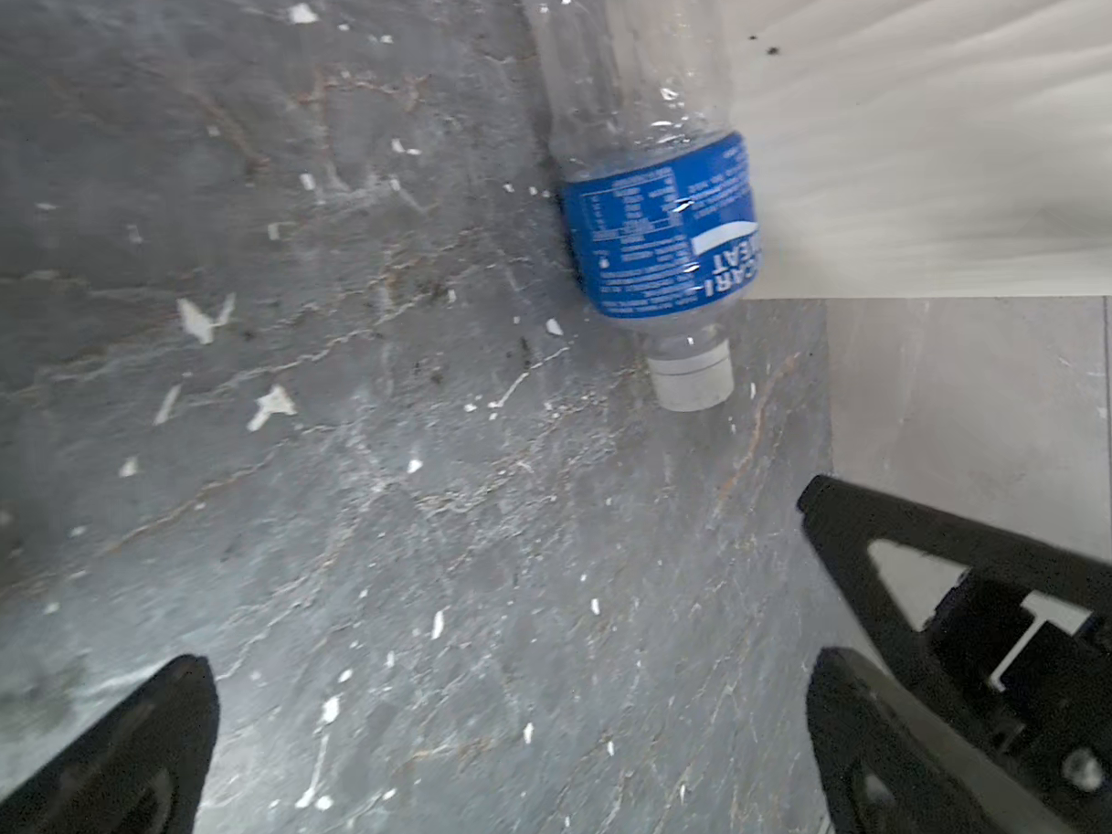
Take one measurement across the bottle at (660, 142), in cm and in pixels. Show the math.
Real size ≈ 5.9 cm
Endpoints: (554, 164), (734, 128)
Apparent size = sqrt((734 - 554)^2 + (164 - 128)^2) = 184 px
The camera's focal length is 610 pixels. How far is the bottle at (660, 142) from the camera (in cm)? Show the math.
Depth = focal length * real size / apparent size = 610 * 5.9 / 184 = 19.6 cm
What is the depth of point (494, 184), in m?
0.204
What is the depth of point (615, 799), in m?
0.250
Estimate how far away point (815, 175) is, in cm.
22.8
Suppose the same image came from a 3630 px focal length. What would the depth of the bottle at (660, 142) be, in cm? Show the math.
Depth = focal length * real size / apparent size = 3630 * 5.9 / 184 = 116.4 cm
